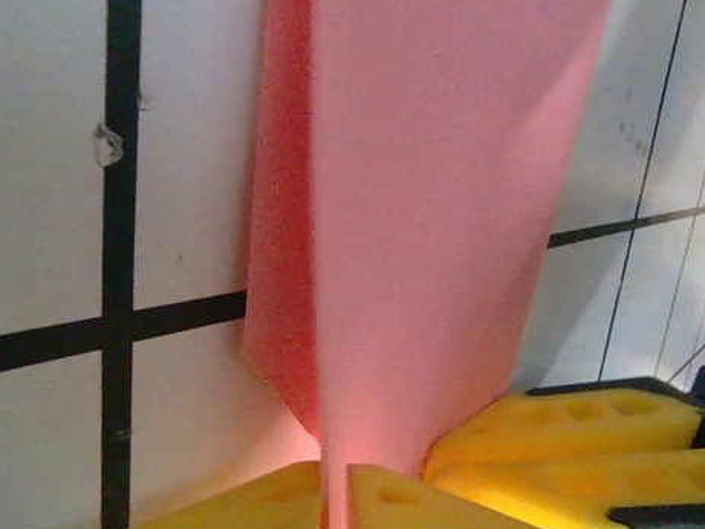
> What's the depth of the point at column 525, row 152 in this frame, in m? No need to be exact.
Its depth is about 0.14m.
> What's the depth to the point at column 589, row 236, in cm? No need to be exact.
The camera is 19cm from the point at column 589, row 236.
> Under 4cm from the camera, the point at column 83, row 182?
no
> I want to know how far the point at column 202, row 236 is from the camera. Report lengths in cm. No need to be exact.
It's 8cm away.
